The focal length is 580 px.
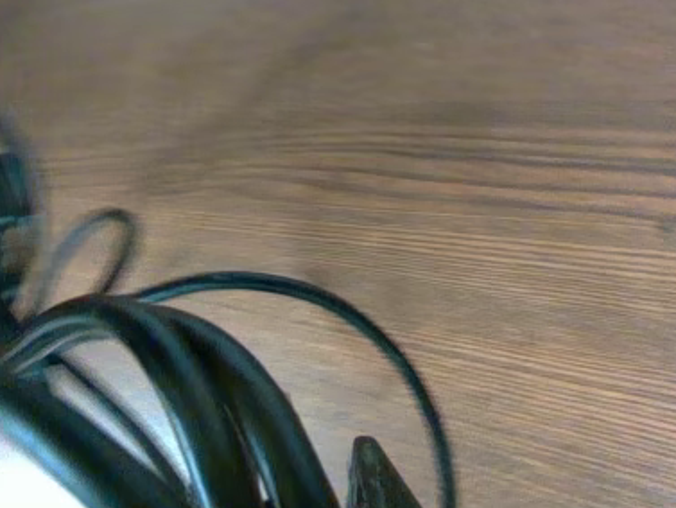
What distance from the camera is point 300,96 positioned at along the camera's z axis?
33.7 cm

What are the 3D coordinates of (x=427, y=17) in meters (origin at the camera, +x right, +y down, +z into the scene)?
(0.047, -0.125, 0.309)

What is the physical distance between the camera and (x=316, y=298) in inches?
11.69

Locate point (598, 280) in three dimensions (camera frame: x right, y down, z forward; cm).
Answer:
(10.5, 1.1, 23.9)

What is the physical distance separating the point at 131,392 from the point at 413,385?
6.91 inches

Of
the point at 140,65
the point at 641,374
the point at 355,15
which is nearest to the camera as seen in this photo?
the point at 641,374

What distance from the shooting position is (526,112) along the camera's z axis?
0.885 feet

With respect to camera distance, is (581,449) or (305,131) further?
(305,131)

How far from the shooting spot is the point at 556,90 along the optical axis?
0.871ft

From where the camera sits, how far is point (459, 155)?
0.920 ft

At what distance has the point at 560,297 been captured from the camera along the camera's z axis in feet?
0.800

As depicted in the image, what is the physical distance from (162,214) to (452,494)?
0.237 m

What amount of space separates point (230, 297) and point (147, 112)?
0.160m

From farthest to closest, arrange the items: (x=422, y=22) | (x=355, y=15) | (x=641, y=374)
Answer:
(x=355, y=15), (x=422, y=22), (x=641, y=374)

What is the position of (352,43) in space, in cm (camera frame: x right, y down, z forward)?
(0.8, -11.9, 32.8)

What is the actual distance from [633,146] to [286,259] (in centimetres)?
17.2

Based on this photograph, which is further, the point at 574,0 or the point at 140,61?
the point at 140,61

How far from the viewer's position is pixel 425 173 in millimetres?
287

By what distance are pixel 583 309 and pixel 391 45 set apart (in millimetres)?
170

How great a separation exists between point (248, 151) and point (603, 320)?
0.213 m

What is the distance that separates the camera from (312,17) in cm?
34.8

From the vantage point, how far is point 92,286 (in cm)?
38.3

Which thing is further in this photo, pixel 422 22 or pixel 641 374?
pixel 422 22
